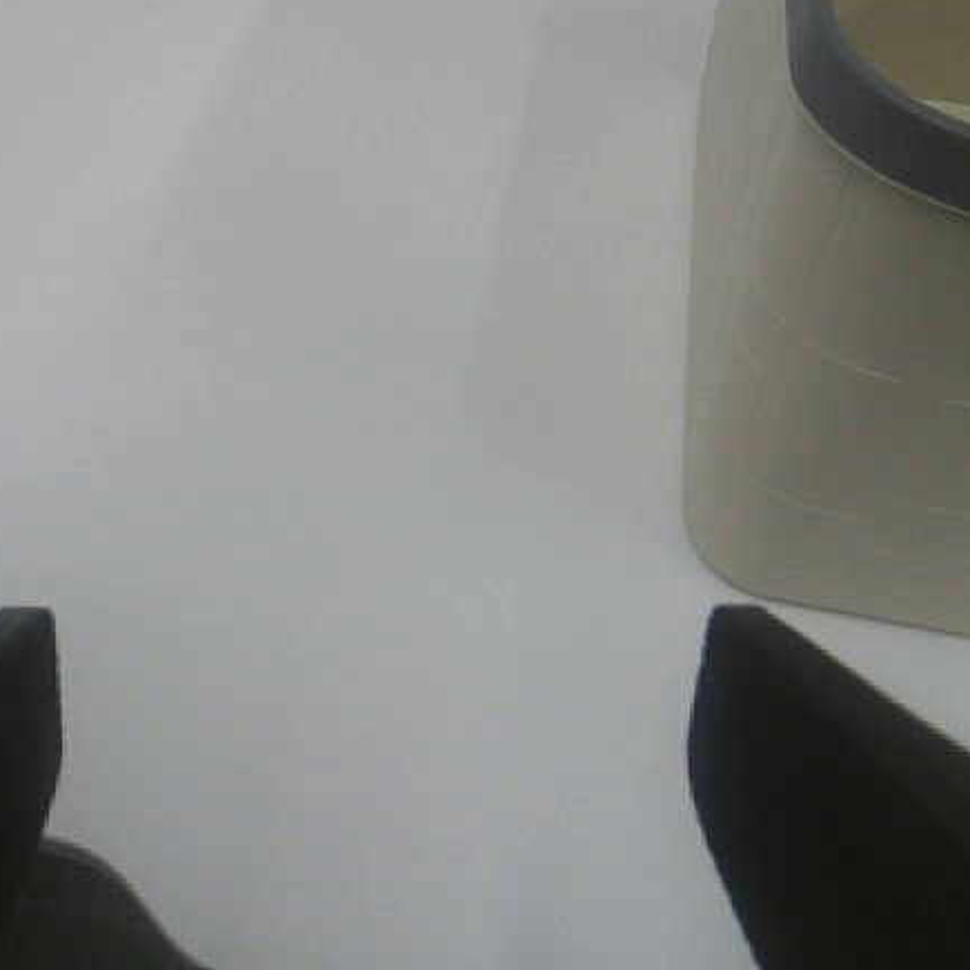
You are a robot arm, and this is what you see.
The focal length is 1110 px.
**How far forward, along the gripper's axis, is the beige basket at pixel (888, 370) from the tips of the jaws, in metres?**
0.163 m

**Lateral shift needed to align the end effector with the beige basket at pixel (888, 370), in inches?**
Right by 5.2 in

